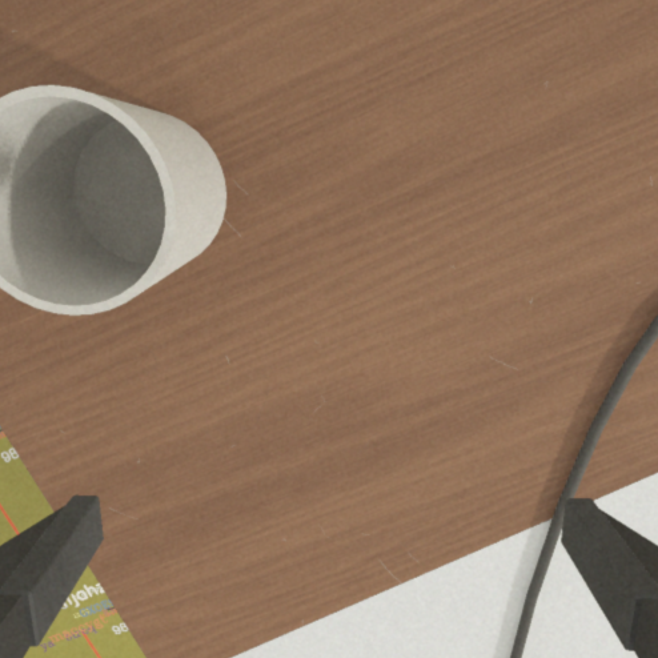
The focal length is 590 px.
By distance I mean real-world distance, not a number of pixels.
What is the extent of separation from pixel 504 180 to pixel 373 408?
0.119 metres

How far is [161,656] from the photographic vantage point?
0.325m

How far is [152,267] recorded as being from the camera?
0.599 feet

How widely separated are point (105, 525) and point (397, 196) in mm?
218

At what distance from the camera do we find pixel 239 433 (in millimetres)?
288

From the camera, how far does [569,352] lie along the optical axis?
0.274m

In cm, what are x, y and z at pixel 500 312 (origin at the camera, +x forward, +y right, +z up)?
(26.9, 7.8, 0.8)

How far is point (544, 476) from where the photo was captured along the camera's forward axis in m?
0.291

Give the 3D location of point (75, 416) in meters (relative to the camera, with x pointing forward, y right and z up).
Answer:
(0.287, -0.123, -0.042)

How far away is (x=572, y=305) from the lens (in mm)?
268

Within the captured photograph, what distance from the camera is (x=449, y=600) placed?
31.1 cm

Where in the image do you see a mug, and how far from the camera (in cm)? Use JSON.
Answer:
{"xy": [83, 197], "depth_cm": 25.4}

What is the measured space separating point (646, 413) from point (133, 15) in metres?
0.287

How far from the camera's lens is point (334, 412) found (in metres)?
0.284

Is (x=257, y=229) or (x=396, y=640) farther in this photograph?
(x=396, y=640)

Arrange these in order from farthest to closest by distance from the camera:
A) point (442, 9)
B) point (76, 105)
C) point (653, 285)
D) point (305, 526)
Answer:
point (305, 526) > point (653, 285) > point (442, 9) > point (76, 105)

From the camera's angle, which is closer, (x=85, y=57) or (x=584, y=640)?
(x=85, y=57)

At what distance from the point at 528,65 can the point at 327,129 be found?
0.086 m
